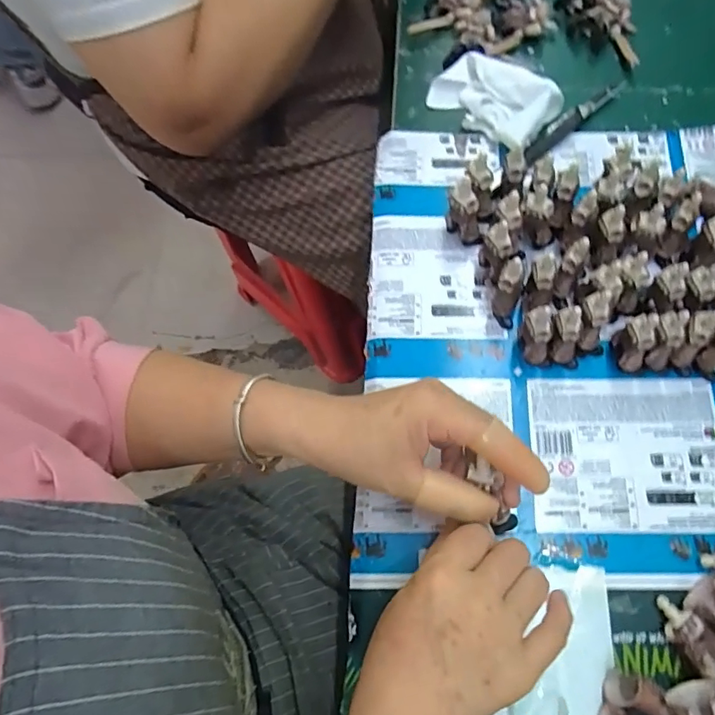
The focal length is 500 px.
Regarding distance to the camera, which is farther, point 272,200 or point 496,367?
point 272,200

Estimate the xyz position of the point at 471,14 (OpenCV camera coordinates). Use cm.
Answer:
(11.0, -31.0, 47.4)

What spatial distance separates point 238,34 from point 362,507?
41.0 centimetres

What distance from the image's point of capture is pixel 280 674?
1.129 ft

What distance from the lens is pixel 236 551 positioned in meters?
0.40

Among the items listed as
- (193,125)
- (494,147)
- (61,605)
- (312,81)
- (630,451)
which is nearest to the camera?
(61,605)

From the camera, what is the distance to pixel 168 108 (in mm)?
490

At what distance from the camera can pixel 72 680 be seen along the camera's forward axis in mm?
192

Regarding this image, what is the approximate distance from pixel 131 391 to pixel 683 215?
391mm

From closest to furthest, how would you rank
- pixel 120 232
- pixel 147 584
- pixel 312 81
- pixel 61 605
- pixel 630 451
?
pixel 61 605 < pixel 147 584 < pixel 630 451 < pixel 312 81 < pixel 120 232

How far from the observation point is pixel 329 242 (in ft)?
2.11

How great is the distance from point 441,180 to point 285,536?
0.33 metres

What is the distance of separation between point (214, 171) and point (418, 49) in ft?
0.89

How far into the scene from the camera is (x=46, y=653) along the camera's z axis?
19.1 centimetres

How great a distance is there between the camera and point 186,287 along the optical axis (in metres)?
1.55

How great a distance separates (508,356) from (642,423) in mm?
108

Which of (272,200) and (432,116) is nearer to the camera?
(432,116)

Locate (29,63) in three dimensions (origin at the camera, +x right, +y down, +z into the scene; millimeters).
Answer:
(-813, -736, 1500)

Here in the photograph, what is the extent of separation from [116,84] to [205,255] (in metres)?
1.08

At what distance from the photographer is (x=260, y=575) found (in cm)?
38.8

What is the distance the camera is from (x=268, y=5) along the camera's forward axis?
0.47 m

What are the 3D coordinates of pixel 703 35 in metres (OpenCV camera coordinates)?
(0.332, -0.304, 0.455)

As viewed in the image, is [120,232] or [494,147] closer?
[494,147]
